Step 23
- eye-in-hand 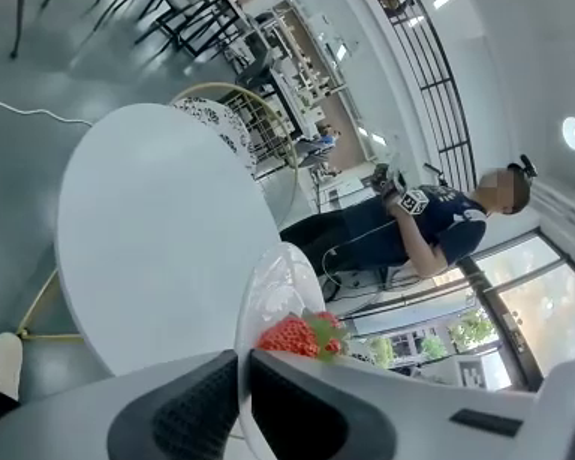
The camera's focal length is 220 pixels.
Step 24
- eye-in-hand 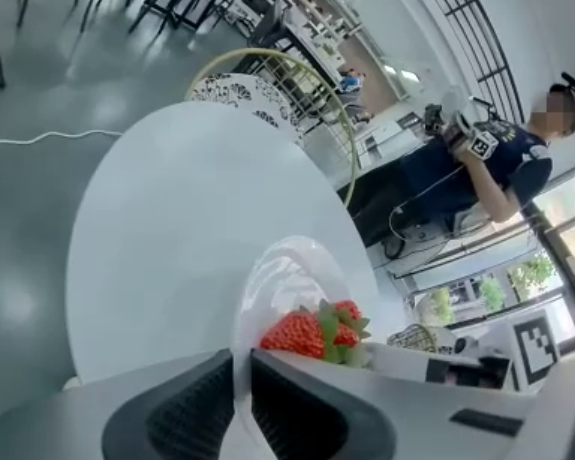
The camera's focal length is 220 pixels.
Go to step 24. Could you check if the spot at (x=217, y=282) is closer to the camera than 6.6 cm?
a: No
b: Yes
a: No

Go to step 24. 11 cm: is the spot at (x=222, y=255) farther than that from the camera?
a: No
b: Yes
b: Yes

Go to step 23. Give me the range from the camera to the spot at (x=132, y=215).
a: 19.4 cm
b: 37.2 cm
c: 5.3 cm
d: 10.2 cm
a: 19.4 cm

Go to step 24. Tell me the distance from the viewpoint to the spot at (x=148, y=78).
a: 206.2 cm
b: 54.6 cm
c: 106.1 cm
c: 106.1 cm

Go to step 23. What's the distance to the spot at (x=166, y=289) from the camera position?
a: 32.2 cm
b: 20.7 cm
b: 20.7 cm

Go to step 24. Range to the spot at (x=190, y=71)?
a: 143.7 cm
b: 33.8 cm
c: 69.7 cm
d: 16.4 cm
a: 143.7 cm

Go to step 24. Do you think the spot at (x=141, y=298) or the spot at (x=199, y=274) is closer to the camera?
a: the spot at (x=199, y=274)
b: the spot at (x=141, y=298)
b: the spot at (x=141, y=298)

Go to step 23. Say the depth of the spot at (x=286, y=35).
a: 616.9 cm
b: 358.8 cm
b: 358.8 cm

